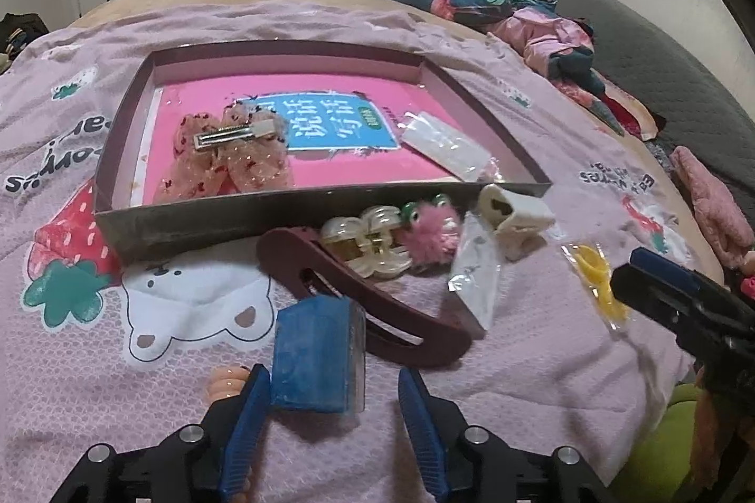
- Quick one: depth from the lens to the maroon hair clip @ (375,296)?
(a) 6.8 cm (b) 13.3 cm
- b
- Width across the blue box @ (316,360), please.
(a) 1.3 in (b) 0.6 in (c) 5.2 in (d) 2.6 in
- a
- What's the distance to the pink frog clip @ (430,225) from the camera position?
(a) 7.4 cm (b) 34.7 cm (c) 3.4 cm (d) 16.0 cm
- d
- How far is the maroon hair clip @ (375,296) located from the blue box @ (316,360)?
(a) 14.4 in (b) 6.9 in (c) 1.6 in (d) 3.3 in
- c
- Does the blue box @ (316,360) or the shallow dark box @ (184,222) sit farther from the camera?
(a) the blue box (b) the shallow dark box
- b
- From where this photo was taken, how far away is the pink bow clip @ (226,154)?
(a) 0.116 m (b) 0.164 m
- b
